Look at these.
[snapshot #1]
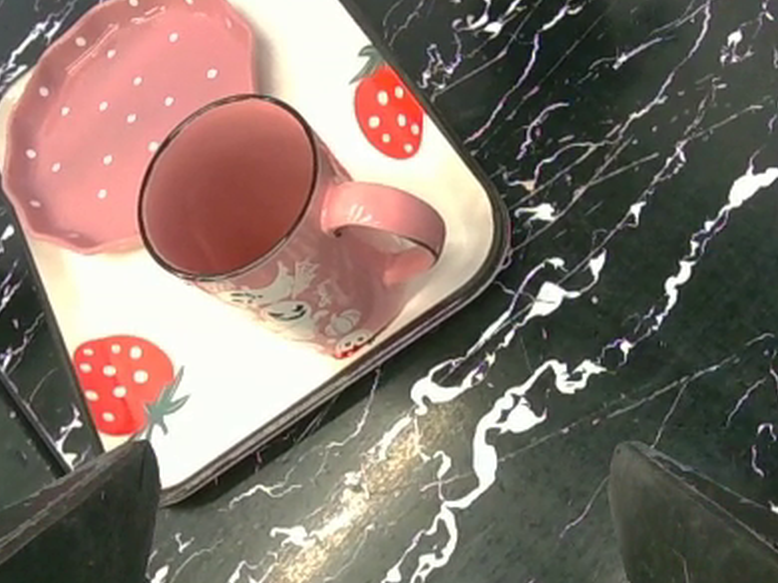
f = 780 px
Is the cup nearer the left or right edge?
Left
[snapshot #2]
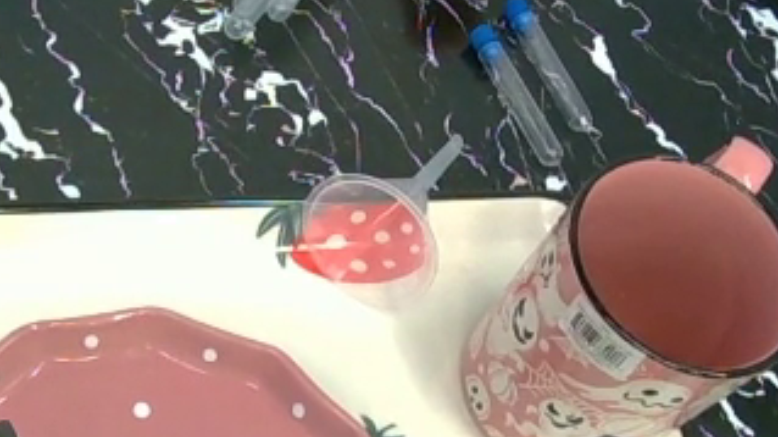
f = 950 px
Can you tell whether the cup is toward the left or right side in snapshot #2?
Right
